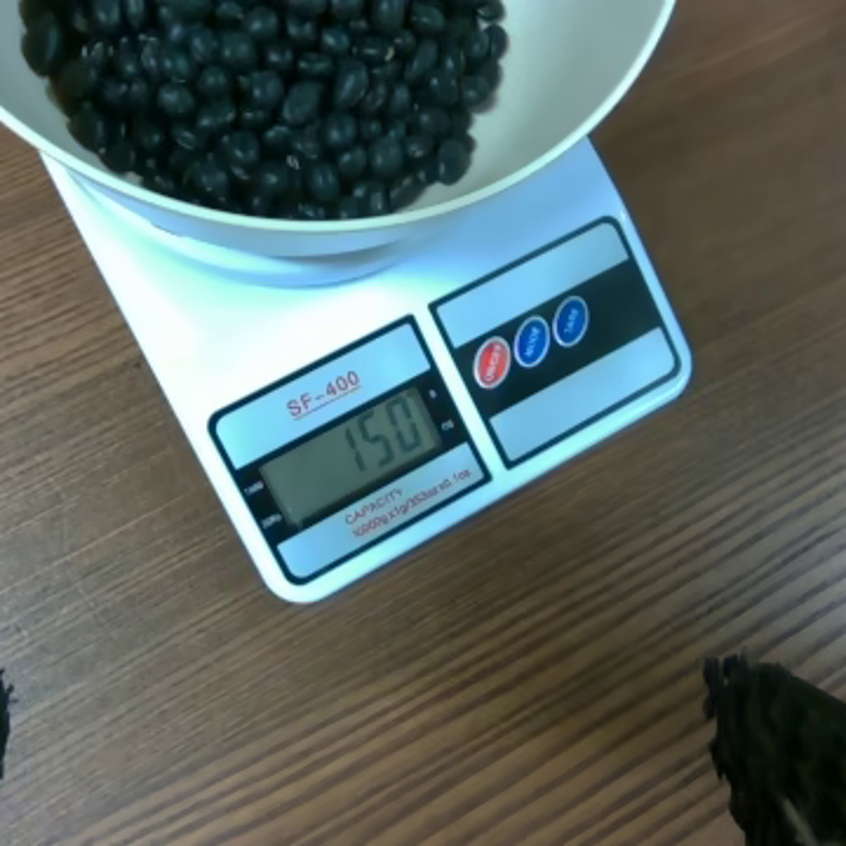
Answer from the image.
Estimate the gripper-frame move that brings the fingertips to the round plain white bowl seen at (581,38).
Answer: Right by 5.0 cm, then up by 7.5 cm, then forward by 13.7 cm
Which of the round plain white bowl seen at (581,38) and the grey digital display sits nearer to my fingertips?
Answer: The grey digital display
